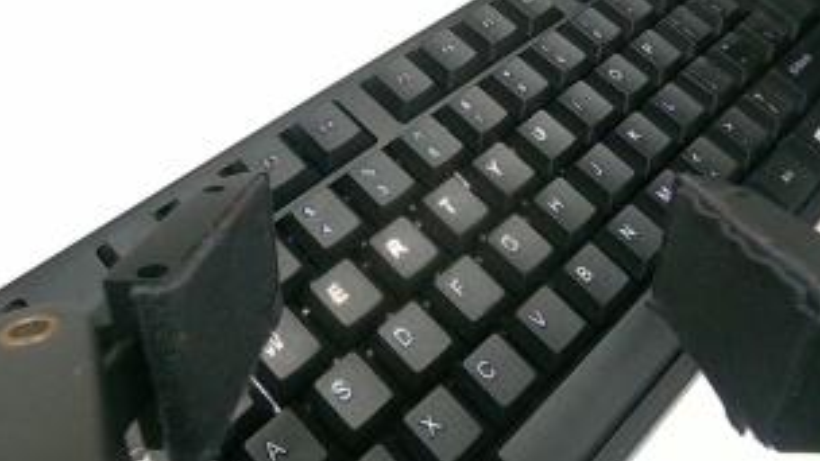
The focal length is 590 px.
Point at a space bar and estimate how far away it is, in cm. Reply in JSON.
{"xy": [546, 454], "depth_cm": 13.2}
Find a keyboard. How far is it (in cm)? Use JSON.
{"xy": [473, 373], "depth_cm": 13.6}
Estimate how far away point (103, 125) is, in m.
0.18
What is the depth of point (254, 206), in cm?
10.0
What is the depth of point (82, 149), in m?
0.17
